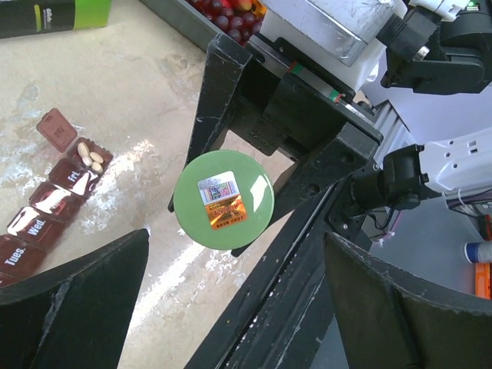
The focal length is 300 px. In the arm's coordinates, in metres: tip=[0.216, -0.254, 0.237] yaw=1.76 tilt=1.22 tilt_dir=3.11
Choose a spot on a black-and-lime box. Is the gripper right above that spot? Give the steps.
Black-and-lime box: pixel (23, 17)
Spot straight below the gripper: (137, 264)
Error right in the picture: about -0.146 m
Error up in the picture: about 0.236 m
Picture right, in the arm's axes = (cos(yaw), sin(yaw)) = (cos(1.76), sin(1.76)) = (-0.188, 0.982)
Picture up, in the arm's axes = (-sin(yaw), cos(yaw)) = (-0.982, -0.188)
Move = error right * picture right + error up * picture up = -0.146 * (-0.188, 0.982) + 0.236 * (-0.982, -0.188) = (-0.204, -0.188) m
Target = tip + move = (0.216, -0.254) + (-0.204, -0.188) = (0.012, -0.442) m
Distance to move = sqrt((-0.204)^2 + (-0.188)^2) = 0.277 m
Lined up (within 0.02 m)? 0.277 >= 0.02, so no
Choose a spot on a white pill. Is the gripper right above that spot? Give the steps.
White pill: pixel (94, 155)
Spot straight below the gripper: (137, 264)
Error right in the picture: about -0.062 m
Error up in the picture: about 0.109 m
Picture right, in the arm's axes = (cos(yaw), sin(yaw)) = (cos(1.76), sin(1.76)) = (-0.188, 0.982)
Picture up, in the arm's axes = (-sin(yaw), cos(yaw)) = (-0.982, -0.188)
Move = error right * picture right + error up * picture up = -0.062 * (-0.188, 0.982) + 0.109 * (-0.982, -0.188) = (-0.095, -0.081) m
Target = tip + move = (0.216, -0.254) + (-0.095, -0.081) = (0.121, -0.335) m
Distance to move = sqrt((-0.095)^2 + (-0.081)^2) = 0.125 m
Lined up (within 0.02 m)? 0.125 >= 0.02, so no
